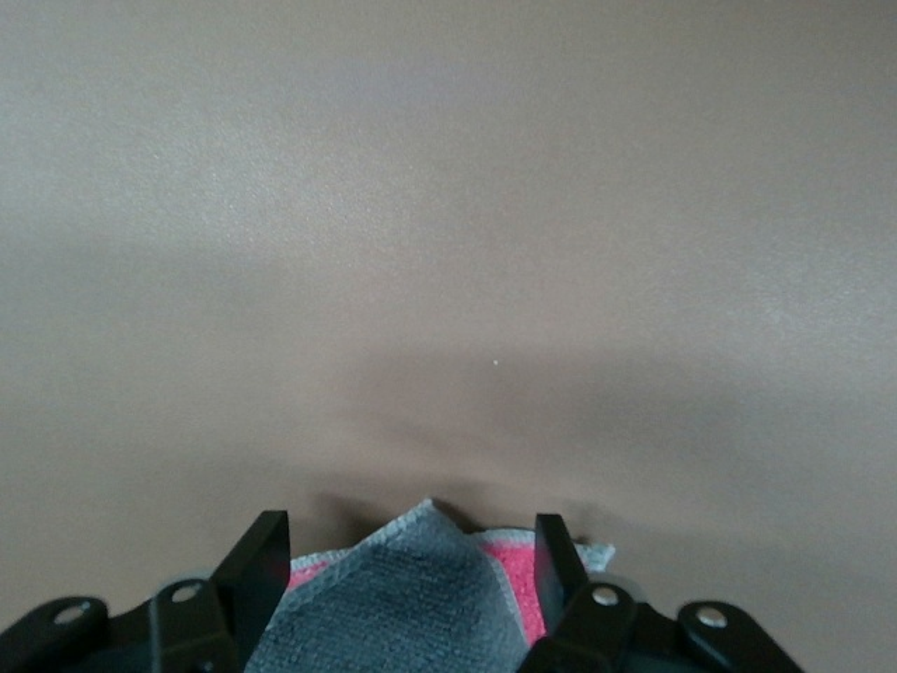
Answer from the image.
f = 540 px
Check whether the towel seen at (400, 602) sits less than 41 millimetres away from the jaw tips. Yes
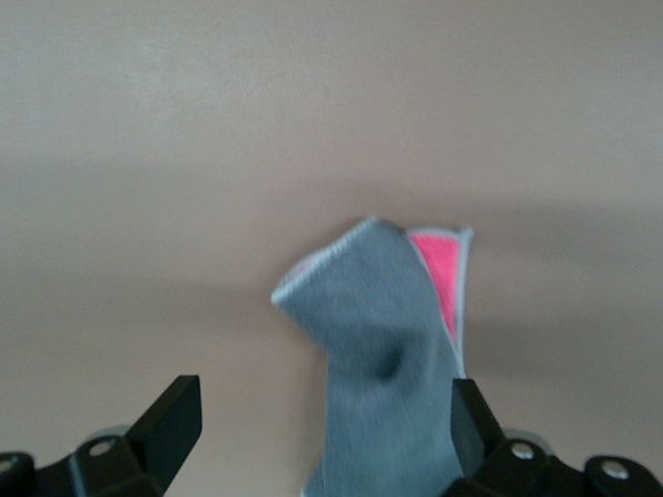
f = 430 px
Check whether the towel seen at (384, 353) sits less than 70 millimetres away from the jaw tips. No
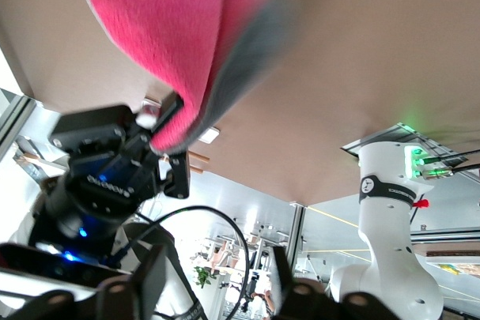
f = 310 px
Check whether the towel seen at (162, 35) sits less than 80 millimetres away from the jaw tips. No
